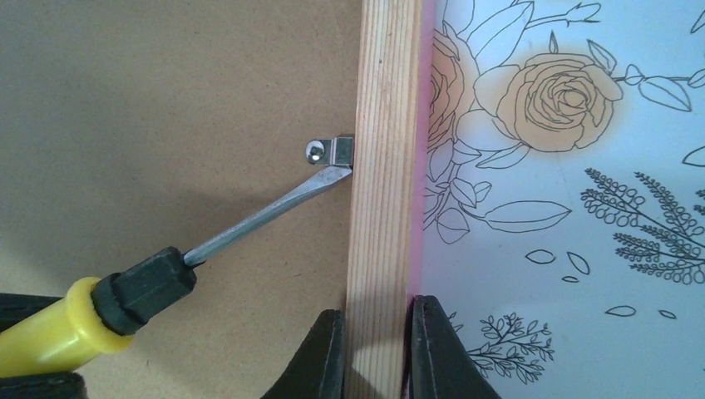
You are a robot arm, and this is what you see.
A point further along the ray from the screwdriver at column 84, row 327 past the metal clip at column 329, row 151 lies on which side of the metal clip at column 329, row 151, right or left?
Right
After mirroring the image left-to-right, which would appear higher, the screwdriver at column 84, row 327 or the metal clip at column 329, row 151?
The metal clip
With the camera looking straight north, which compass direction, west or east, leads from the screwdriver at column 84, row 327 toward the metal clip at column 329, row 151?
East
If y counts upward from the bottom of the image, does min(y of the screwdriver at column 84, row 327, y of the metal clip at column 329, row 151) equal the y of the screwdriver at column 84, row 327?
Yes
